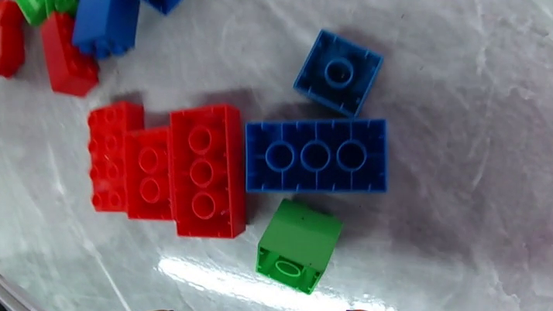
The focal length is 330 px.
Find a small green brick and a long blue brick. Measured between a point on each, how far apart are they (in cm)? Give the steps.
Small green brick: at (298, 244), depth ≈ 14.0 cm
Long blue brick: at (315, 157), depth ≈ 14.5 cm
Offset in the image plane ≈ 3.9 cm
Depth offset = 14.5 − 14.0 = 0.5 cm
Straight-line distance = √(offset in the image plane² + depth offset²) = √(3.9² + 0.5²) = 3.9 cm
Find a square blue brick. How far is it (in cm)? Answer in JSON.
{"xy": [338, 71], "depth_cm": 14.0}
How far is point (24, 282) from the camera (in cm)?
24.2
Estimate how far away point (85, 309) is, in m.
0.214
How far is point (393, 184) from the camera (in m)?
0.152
